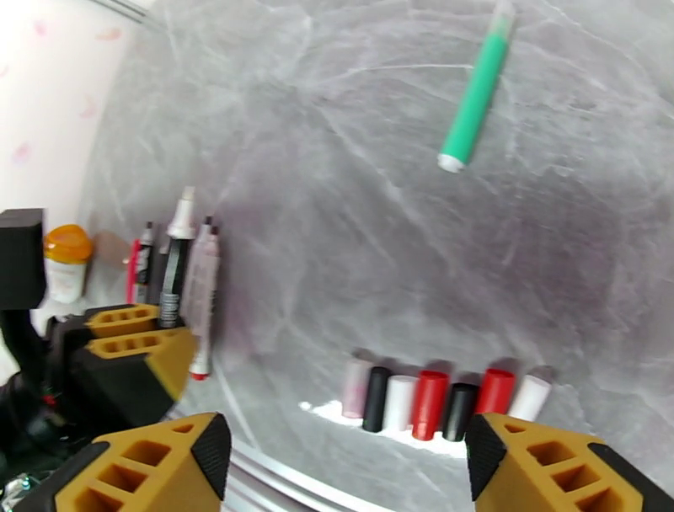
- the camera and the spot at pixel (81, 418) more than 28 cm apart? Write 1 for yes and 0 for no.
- 0
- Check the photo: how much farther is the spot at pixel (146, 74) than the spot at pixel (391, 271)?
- approximately 24.1 cm
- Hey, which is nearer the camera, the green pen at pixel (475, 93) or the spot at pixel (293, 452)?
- the green pen at pixel (475, 93)
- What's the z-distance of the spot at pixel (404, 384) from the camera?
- approximately 18.4 cm
